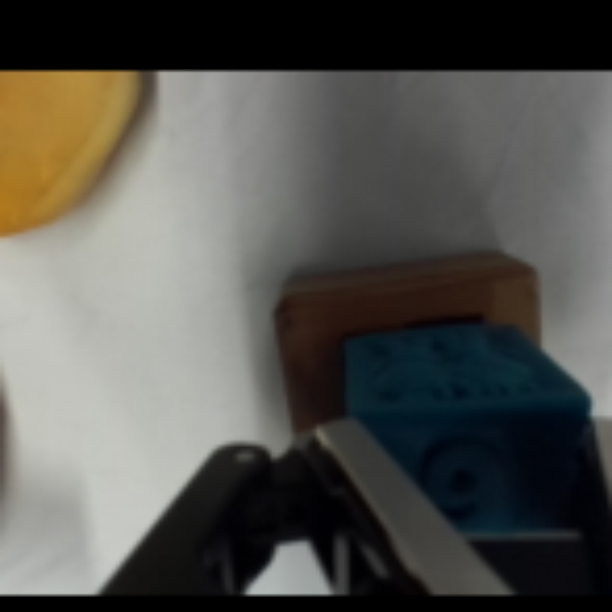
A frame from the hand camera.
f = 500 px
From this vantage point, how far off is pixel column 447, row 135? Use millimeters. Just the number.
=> 183
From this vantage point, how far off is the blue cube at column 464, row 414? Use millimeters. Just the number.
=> 112
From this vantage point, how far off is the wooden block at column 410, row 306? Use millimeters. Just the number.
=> 156
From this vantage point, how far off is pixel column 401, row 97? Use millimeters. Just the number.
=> 181
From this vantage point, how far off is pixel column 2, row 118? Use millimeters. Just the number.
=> 163
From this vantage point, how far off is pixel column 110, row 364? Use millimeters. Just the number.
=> 207
